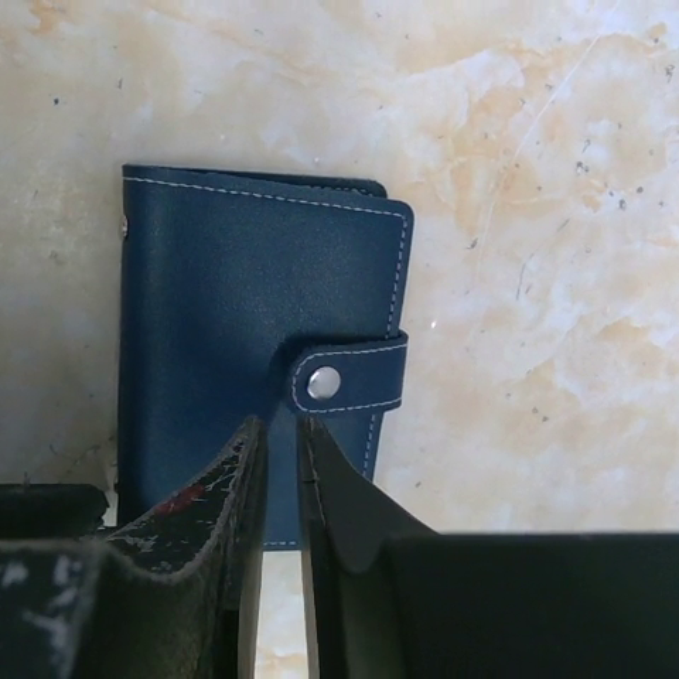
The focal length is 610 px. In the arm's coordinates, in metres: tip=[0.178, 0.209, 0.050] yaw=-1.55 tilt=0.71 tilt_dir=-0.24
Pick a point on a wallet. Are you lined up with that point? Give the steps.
Wallet: at (263, 255)
Spot straight below the gripper: (267, 400)
Error right in the picture ~ -0.001 m
Error up in the picture ~ 0.041 m
Picture right, in the arm's axes = (cos(yaw), sin(yaw)) = (cos(-1.55), sin(-1.55)) = (0.021, -1.000)
Picture up, in the arm's axes = (-sin(yaw), cos(yaw)) = (1.000, 0.021)
Move = error right * picture right + error up * picture up = -0.001 * (0.021, -1.000) + 0.041 * (1.000, 0.021) = (0.041, 0.002) m
New position = tip + move = (0.178, 0.209) + (0.041, 0.002) = (0.219, 0.211) m
Distance to move = sqrt(0.041**2 + 0.002**2) = 0.041 m
Lined up (within 0.02 m)? 0.041 >= 0.02, so no
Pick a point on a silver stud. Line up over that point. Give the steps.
Silver stud: at (327, 378)
Spot straight below the gripper: (267, 400)
Error right in the picture ~ 0.015 m
Error up in the picture ~ 0.008 m
Picture right, in the arm's axes = (cos(yaw), sin(yaw)) = (cos(-1.55), sin(-1.55)) = (0.021, -1.000)
Picture up, in the arm's axes = (-sin(yaw), cos(yaw)) = (1.000, 0.021)
Move = error right * picture right + error up * picture up = 0.015 * (0.021, -1.000) + 0.008 * (1.000, 0.021) = (0.008, -0.015) m
New position = tip + move = (0.178, 0.209) + (0.008, -0.015) = (0.186, 0.194) m
Distance to move = sqrt(0.008**2 + (-0.015)**2) = 0.017 m
Lined up already (within 0.02 m)? 0.017 < 0.02, so yes
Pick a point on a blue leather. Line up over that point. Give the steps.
Blue leather: at (368, 361)
Spot straight below the gripper: (267, 400)
Error right in the picture ~ 0.027 m
Error up in the picture ~ 0.011 m
Picture right, in the arm's axes = (cos(yaw), sin(yaw)) = (cos(-1.55), sin(-1.55)) = (0.021, -1.000)
Picture up, in the arm's axes = (-sin(yaw), cos(yaw)) = (1.000, 0.021)
Move = error right * picture right + error up * picture up = 0.027 * (0.021, -1.000) + 0.011 * (1.000, 0.021) = (0.012, -0.027) m
New position = tip + move = (0.178, 0.209) + (0.012, -0.027) = (0.190, 0.182) m
Distance to move = sqrt(0.012**2 + (-0.027)**2) = 0.030 m
Lined up already (within 0.02 m)? 0.030 >= 0.02, so no
